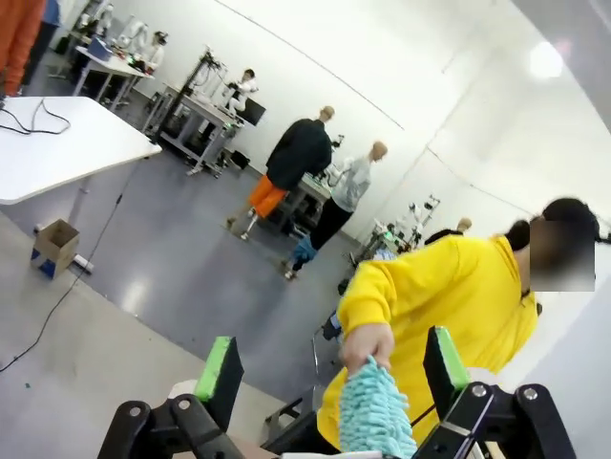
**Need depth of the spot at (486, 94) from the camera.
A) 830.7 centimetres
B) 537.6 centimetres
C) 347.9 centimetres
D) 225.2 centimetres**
B

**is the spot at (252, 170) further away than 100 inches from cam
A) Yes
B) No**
A

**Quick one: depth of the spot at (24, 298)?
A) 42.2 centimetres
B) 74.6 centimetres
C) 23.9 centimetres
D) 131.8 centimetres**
D

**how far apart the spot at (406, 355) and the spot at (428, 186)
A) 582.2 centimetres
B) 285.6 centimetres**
A

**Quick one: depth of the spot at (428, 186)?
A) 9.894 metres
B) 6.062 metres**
B

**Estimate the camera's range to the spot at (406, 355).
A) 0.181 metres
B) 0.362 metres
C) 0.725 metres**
C

